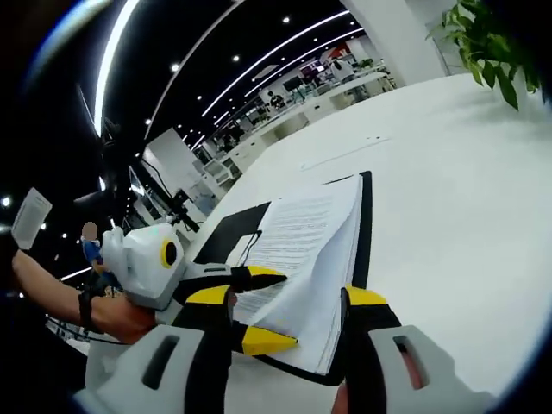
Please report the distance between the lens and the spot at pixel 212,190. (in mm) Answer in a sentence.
The camera is 3600 millimeters from the spot at pixel 212,190.
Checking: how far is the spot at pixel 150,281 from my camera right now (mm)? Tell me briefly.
Approximately 116 millimeters.
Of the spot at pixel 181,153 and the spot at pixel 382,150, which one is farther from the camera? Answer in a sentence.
The spot at pixel 181,153 is the more distant one.
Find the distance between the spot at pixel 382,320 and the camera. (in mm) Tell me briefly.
Somewhere near 63 millimeters.
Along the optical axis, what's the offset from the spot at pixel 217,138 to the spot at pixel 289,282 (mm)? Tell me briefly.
About -4767 millimeters.
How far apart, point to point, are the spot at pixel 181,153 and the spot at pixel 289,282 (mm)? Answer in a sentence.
I get 5009 millimeters.
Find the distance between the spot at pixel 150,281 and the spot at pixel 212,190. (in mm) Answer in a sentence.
That's roughly 3769 millimeters.
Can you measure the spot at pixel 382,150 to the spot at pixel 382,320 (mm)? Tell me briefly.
Close to 357 millimeters.
